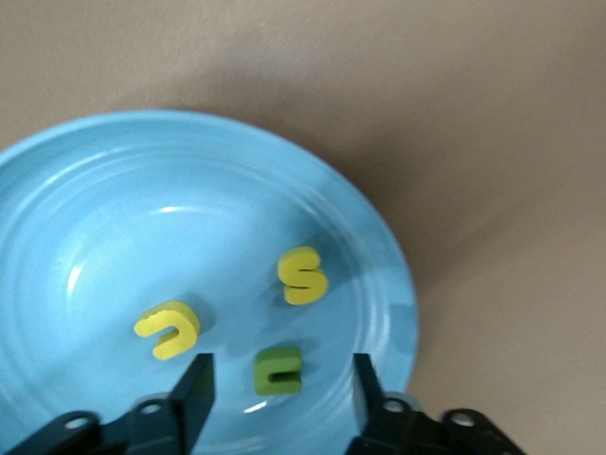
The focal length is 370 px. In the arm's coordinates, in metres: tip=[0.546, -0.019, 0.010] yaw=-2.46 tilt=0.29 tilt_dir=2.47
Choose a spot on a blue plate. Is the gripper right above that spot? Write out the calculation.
Blue plate: at (85, 190)
Where the gripper would land: (282, 360)
Error right in the image ≈ -0.071 m
Error up in the image ≈ 0.084 m
Image right, in the arm's axes = (cos(yaw), sin(yaw)) = (cos(-2.46), sin(-2.46)) = (-0.777, -0.630)
Image up, in the arm's axes = (-sin(yaw), cos(yaw)) = (0.630, -0.777)
Move = error right · image right + error up · image up = -0.071 · (-0.777, -0.630) + 0.084 · (0.630, -0.777) = (0.108, -0.021) m
New position = tip + move = (0.546, -0.019) + (0.108, -0.021) = (0.654, -0.040) m
Length of the move = √(0.108² + (-0.021)²) = 0.110 m
Lined up (within 0.02 m)? 0.110 ≥ 0.02, so no
